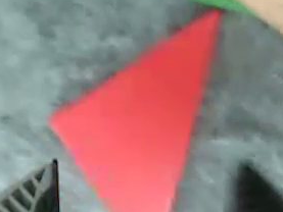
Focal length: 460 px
Question: What depth would a depth sensor at the camera report for pixel (x=172, y=12)?
[1] 1 inch
[2] 13 inches
[3] 3 inches
[4] 6 inches
Answer: [4] 6 inches

Question: Please report the distance between the lens and pixel (x=87, y=188).
[1] 15 inches
[2] 7 inches
[3] 3 inches
[4] 1 inch
Answer: [2] 7 inches

Question: Can you tell how far pixel (x=199, y=73) is from the camera?
[1] 44 inches
[2] 6 inches
[3] 12 inches
[4] 23 inches
Answer: [2] 6 inches

